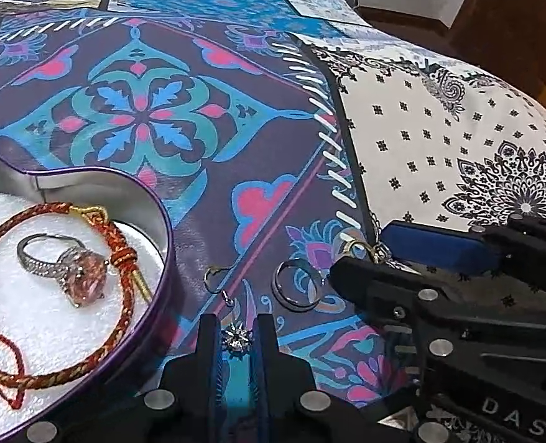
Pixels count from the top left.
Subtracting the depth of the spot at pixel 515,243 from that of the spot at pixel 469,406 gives -59 mm.
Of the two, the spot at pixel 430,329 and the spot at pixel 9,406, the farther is the spot at pixel 430,329.
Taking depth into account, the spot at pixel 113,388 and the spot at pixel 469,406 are 100 mm apart.
